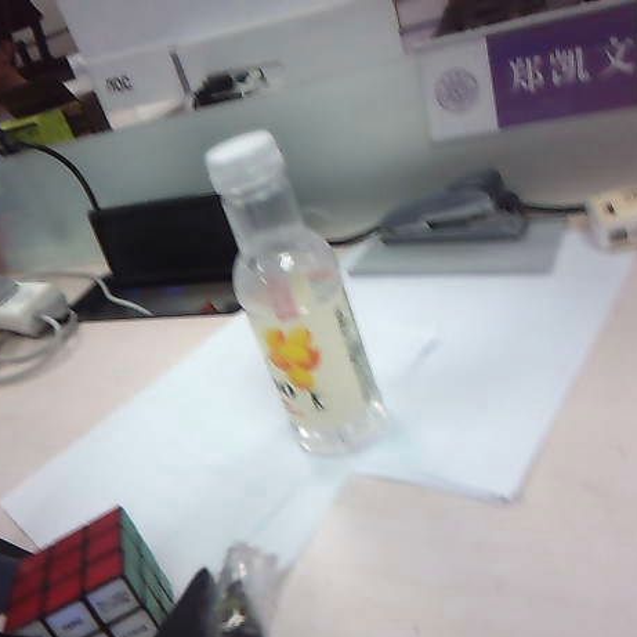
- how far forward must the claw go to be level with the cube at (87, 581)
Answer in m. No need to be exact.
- 0.11 meters
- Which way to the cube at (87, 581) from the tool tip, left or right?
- left
